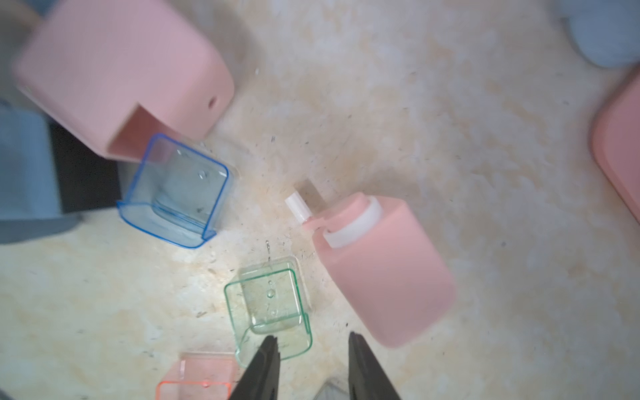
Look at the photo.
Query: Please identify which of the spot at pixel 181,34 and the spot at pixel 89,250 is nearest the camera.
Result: the spot at pixel 181,34
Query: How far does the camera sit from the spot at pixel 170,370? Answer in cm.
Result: 18.4 cm
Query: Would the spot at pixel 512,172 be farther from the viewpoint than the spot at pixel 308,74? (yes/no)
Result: yes
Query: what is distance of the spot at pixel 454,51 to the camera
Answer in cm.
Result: 17.5 cm
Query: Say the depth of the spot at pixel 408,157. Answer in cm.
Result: 18.2 cm
